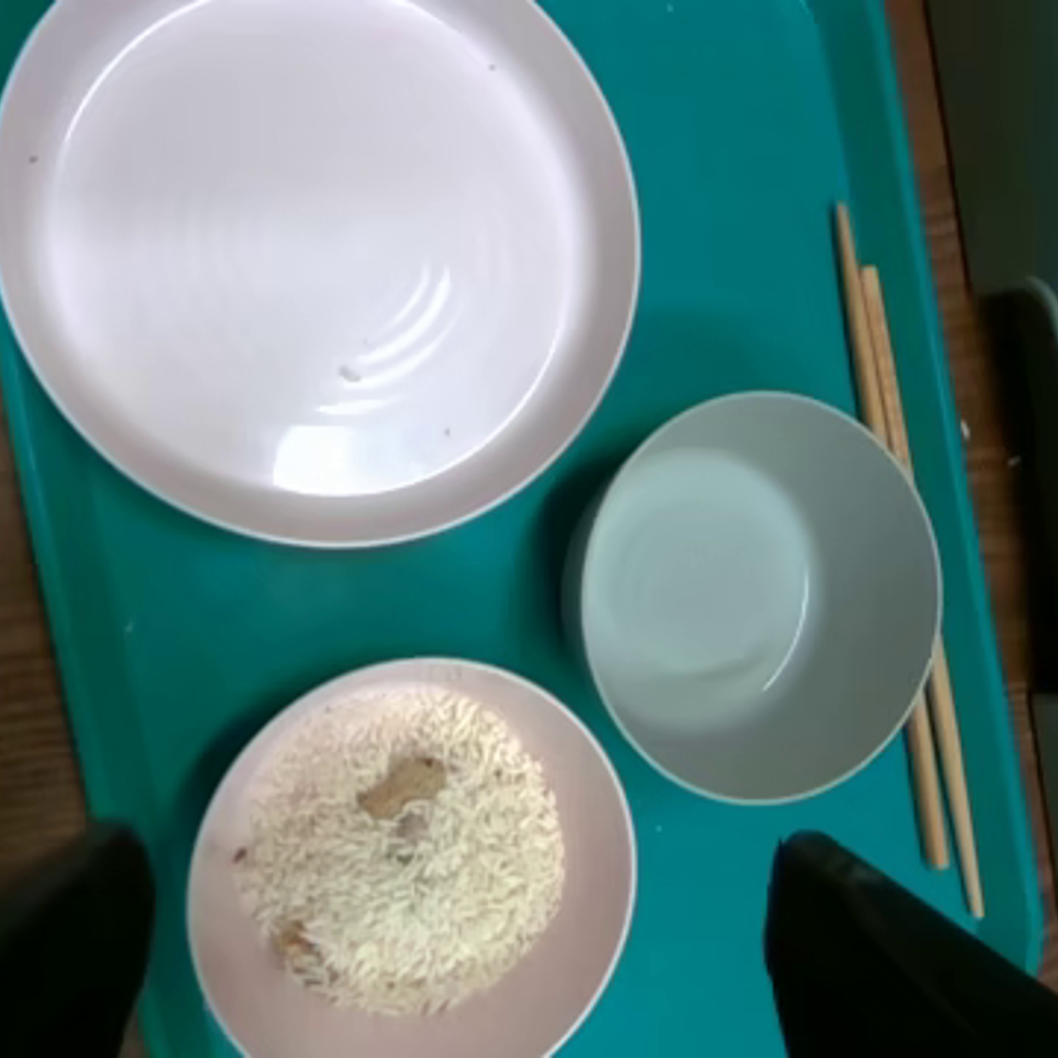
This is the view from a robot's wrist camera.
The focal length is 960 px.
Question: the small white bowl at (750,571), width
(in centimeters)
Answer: 11.6 cm

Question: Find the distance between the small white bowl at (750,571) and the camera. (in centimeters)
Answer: 32.4 cm

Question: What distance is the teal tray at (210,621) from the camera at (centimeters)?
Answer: 28.0 cm

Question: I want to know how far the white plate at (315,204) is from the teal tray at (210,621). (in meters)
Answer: 0.129 m

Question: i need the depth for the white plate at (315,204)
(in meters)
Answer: 0.288 m

